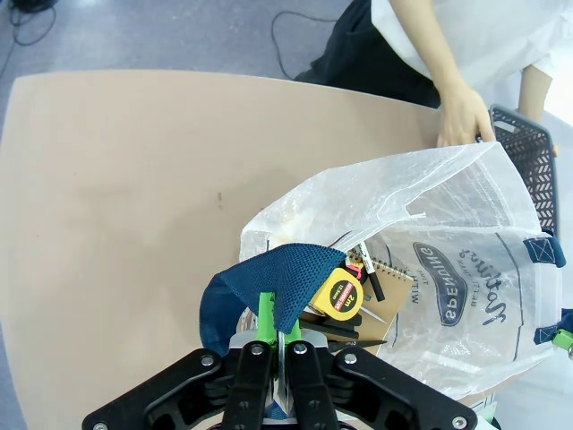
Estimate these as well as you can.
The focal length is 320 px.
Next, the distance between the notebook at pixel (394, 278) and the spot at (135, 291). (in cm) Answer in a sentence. The segment joining the notebook at pixel (394, 278) and the spot at (135, 291) has a length of 31.2 centimeters.
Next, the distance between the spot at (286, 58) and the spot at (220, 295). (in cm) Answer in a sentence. The segment joining the spot at (286, 58) and the spot at (220, 295) has a length of 135.4 centimeters.
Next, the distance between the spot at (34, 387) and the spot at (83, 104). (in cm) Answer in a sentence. The segment joining the spot at (34, 387) and the spot at (83, 104) has a length of 39.5 centimeters.
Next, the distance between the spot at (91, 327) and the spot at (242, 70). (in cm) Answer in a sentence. The segment joining the spot at (91, 327) and the spot at (242, 70) has a length of 117.0 centimeters.
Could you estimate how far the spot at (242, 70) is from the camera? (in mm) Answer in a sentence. The spot at (242, 70) has a depth from the camera of 1240 millimeters.
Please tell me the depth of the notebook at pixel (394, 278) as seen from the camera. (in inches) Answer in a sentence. The distance between the lens and the notebook at pixel (394, 278) is 14.3 inches.
